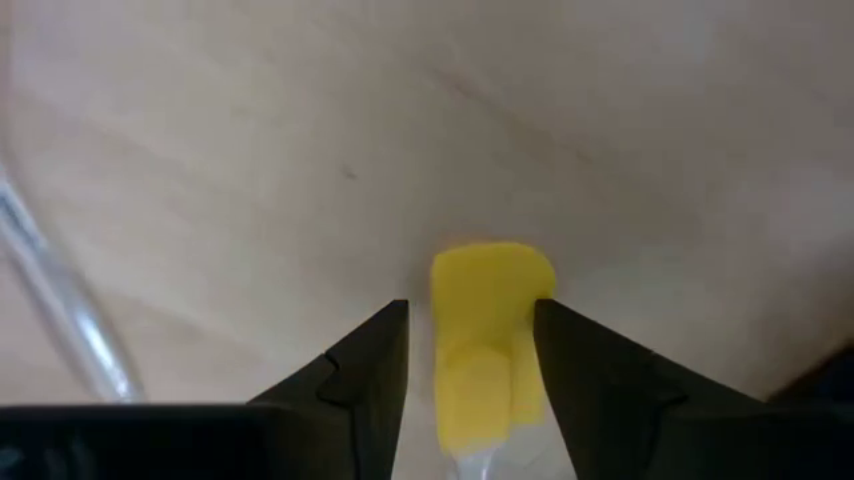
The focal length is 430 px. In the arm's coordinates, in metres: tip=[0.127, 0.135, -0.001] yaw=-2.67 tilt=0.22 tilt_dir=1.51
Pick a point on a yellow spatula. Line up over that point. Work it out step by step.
Yellow spatula: pixel (487, 319)
Where the gripper would land: (470, 311)
Gap right in the picture ≈ 0.004 m
Gap up in the picture ≈ -0.002 m
Picture right, in the arm's axes = (cos(yaw), sin(yaw)) = (cos(-2.67), sin(-2.67)) = (-0.891, -0.454)
Picture up, in the arm's axes = (-sin(yaw), cos(yaw)) = (0.454, -0.891)
Move = gap right · picture right + gap up · picture up = 0.004 · (-0.891, -0.454) + (-0.002) · (0.454, -0.891) = (-0.004, 0.000) m
New position = tip + move = (0.127, 0.135) + (-0.004, 0.000) = (0.123, 0.135) m
Distance to move = √((-0.004)² + 0.000²) = 0.004 m
Already lined up (within 0.02 m)? 0.004 < 0.02, so yes
